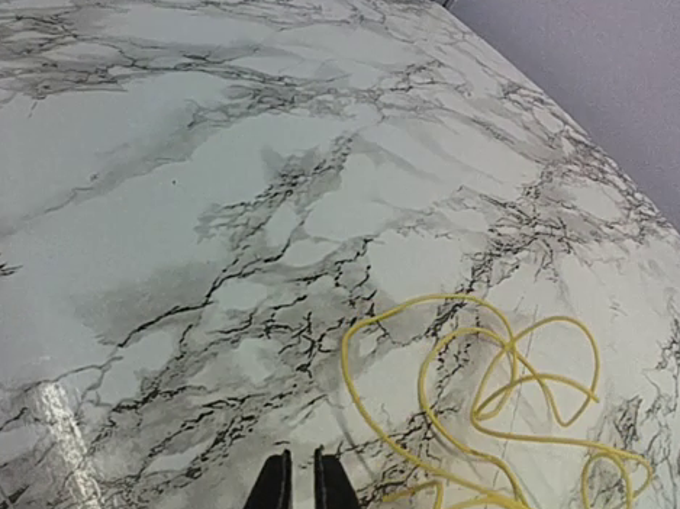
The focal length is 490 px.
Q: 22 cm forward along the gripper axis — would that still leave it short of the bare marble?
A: no
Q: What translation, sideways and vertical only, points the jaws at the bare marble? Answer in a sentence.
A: The horizontal and vertical correction to target the bare marble is 7.2 cm left and 2.2 cm up.
